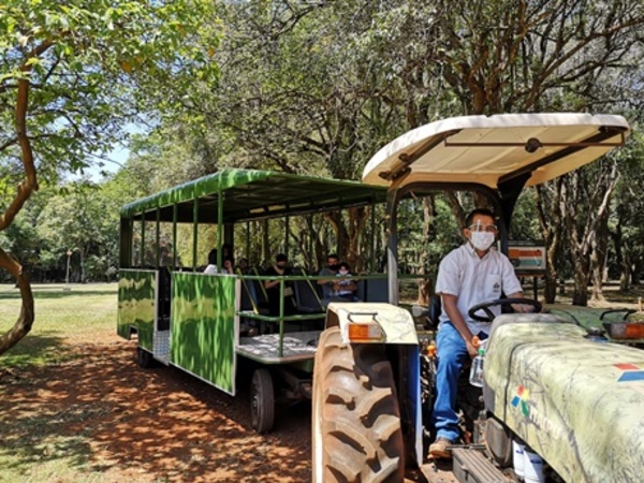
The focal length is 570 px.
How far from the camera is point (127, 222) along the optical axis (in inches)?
447

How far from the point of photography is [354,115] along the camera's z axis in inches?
480

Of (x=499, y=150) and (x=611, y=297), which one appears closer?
(x=499, y=150)

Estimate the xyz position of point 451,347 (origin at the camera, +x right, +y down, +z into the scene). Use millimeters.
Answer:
(775, 634, 3420)

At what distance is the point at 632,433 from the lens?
1677 millimetres

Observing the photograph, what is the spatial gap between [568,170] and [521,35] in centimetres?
515

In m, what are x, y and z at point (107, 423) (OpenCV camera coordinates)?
(-2.41, 2.05, 6.43)

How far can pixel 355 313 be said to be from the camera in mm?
3443

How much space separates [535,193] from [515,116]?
62.7 feet

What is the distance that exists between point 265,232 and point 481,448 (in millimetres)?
10002

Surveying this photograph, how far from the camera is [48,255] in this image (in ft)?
181

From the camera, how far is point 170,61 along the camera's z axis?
781 cm

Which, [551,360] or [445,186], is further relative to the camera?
[445,186]

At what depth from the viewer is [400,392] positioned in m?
3.53

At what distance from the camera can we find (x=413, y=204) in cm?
1861

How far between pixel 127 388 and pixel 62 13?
5.10 metres

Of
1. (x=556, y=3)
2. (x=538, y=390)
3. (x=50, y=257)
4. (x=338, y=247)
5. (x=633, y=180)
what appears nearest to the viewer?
(x=538, y=390)

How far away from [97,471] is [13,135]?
8316 mm

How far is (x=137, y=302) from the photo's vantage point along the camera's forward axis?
9789 millimetres

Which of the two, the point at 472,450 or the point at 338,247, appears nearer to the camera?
the point at 472,450

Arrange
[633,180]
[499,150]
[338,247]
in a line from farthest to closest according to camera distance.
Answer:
[633,180] > [338,247] > [499,150]

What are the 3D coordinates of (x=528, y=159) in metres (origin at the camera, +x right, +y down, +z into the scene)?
(1.44, -0.57, 3.98)

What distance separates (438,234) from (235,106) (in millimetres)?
8180
